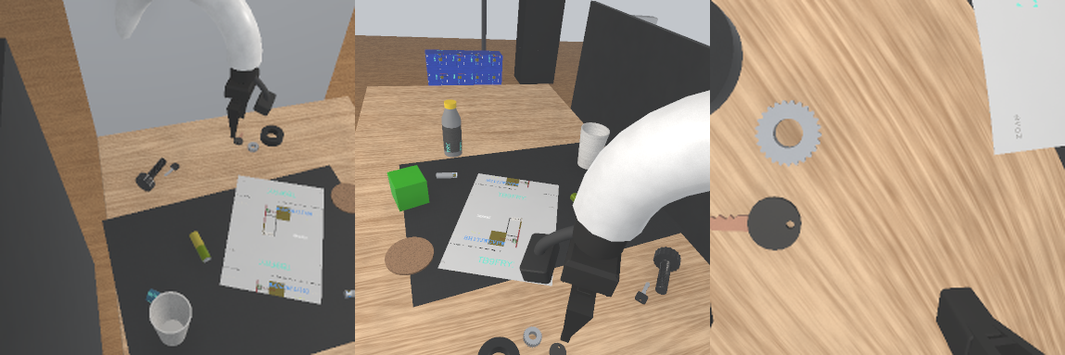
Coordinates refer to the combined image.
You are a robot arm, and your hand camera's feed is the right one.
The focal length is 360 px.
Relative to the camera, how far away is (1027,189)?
0.609ft

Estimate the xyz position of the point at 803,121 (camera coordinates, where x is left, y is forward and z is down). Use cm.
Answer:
(3.5, 14.9, -2.5)

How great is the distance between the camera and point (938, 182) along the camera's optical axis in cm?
17.5

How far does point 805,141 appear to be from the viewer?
0.495ft

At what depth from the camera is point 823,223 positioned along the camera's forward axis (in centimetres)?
16.8

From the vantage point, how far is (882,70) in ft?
0.529

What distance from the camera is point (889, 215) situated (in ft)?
0.569

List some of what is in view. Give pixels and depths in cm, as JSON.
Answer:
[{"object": "gear", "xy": [770, 134], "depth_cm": 14.8}, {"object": "key", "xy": [765, 223], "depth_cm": 15.9}]

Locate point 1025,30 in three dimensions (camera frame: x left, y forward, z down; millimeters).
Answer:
(-73, 170, -77)

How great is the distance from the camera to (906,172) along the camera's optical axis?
6.75 inches

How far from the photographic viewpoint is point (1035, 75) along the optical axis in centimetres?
17.5
